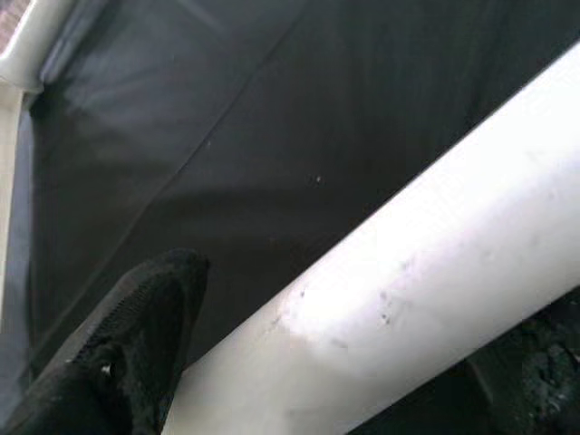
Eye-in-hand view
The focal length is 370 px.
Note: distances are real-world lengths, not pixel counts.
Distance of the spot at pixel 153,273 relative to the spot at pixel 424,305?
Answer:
~0.054 m
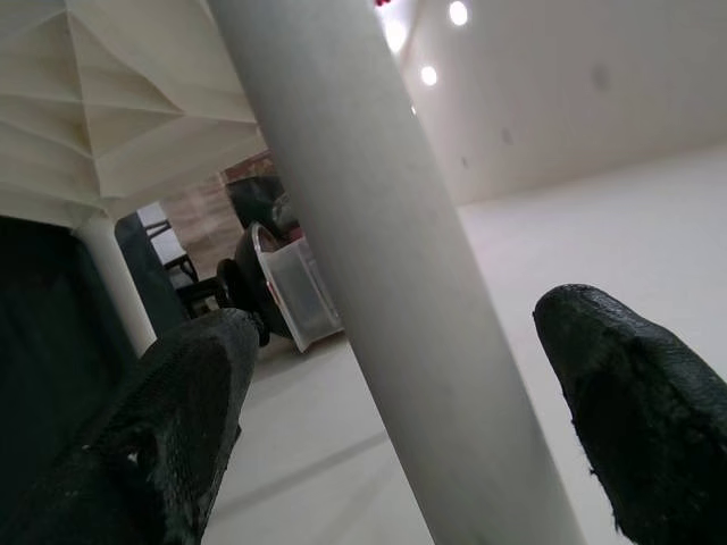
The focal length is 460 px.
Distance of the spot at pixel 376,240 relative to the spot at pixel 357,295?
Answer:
~0.012 m
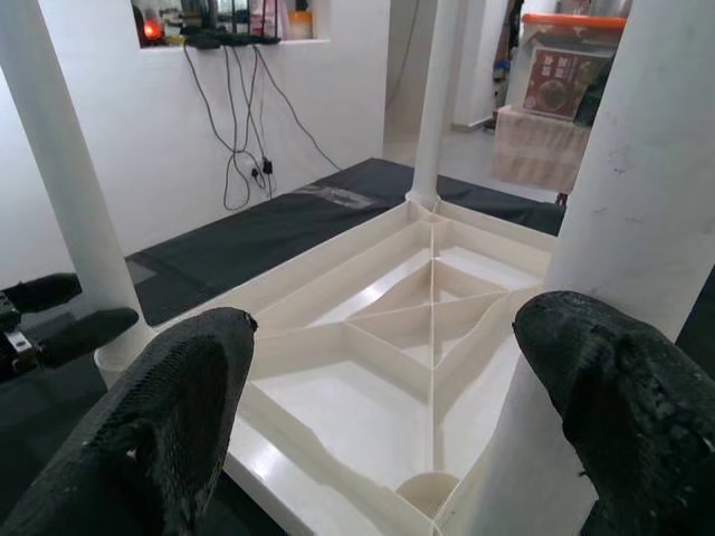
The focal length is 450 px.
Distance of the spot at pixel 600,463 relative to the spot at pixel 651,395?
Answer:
~0.020 m
